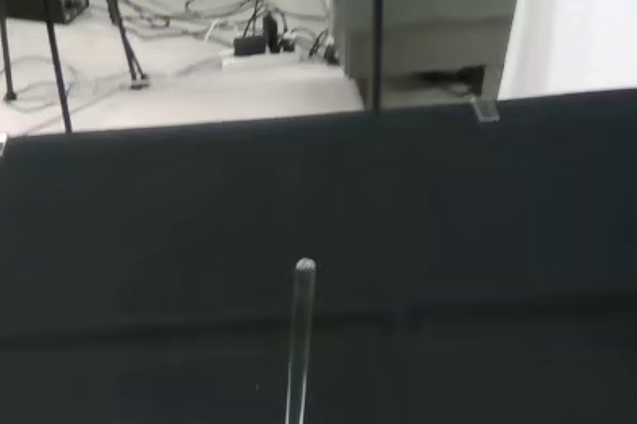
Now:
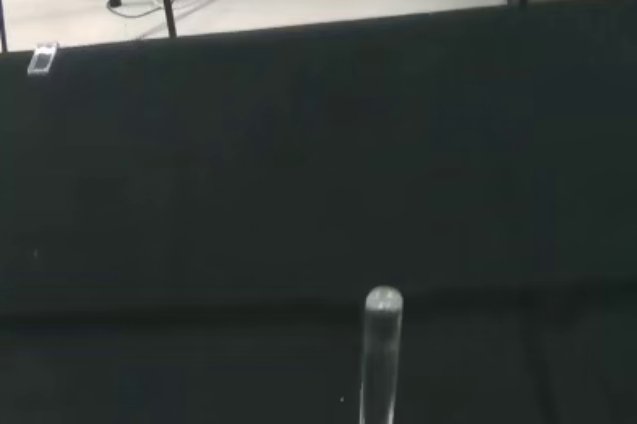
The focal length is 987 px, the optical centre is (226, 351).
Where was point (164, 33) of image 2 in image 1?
[60, 125]
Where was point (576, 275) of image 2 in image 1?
[418, 302]
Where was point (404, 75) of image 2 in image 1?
[288, 161]
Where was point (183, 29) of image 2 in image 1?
[78, 123]
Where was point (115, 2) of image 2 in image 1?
[12, 96]
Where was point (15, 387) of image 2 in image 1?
[7, 388]
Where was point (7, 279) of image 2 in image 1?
out of view
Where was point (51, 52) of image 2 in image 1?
[2, 141]
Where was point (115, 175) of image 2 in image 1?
[69, 234]
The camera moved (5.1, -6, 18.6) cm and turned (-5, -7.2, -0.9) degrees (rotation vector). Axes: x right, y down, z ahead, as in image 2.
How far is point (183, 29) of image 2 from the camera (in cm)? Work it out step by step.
Same point in image 1: (78, 123)
Lens distortion: small
Without the rotation = (78, 123) rotated by (5, 7.2, 0.9) degrees = (205, 32)
Disparity in x = 205 - 183 = 22 px
Pixels from centre = 205 - 226 = -21 px
Depth = (focal length · move right - pixels from centre · move ahead) / disparity = (987 · 5.1 - (-21) · 18.6) / 22 = (5033.7 - (-390.6)) / 22 = 5424.3 / 22 = 246.6 cm
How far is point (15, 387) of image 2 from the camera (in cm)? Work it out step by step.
Same point in image 1: (7, 388)
Lens distortion: small
Without the rotation = (7, 388) rotated by (5, 7.2, 0.9) degrees = (134, 299)
Disparity in x = 134 - 15 = 119 px
Pixels from centre = 134 - 226 = -92 px
Depth = (focal length · move right - pixels from centre · move ahead) / disparity = (987 · 5.1 - (-92) · 18.6) / 119 = (5033.7 - (-1711.2)) / 119 = 6744.9 / 119 = 56.7 cm
